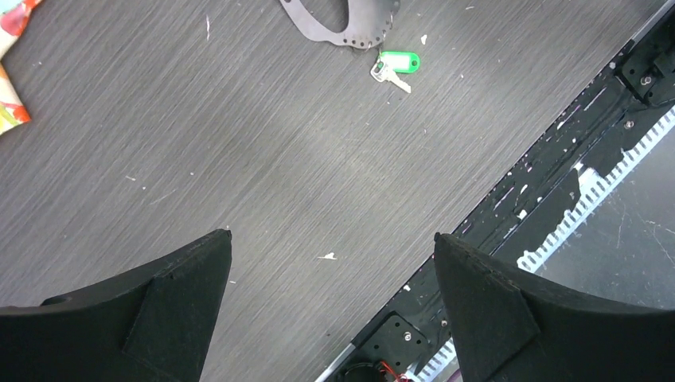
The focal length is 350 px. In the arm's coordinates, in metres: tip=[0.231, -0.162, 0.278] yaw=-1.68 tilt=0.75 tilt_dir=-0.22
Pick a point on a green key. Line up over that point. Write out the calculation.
Green key: at (401, 60)
Going straight down, the gripper lands at: (312, 181)
Offset right in the picture: about 0.103 m
Offset up in the picture: about 0.139 m
Picture right, in the arm's axes = (cos(yaw), sin(yaw)) = (cos(-1.68), sin(-1.68)) = (-0.109, -0.994)
Picture up, in the arm's axes = (-sin(yaw), cos(yaw)) = (0.994, -0.109)
Move = offset right * picture right + offset up * picture up = 0.103 * (-0.109, -0.994) + 0.139 * (0.994, -0.109) = (0.127, -0.118) m
New position = tip + move = (0.231, -0.162) + (0.127, -0.118) = (0.358, -0.280) m
Length of the move = sqrt(0.127^2 + (-0.118)^2) = 0.173 m
Lined up to begin with (within 0.02 m)? 0.173 >= 0.02, so no
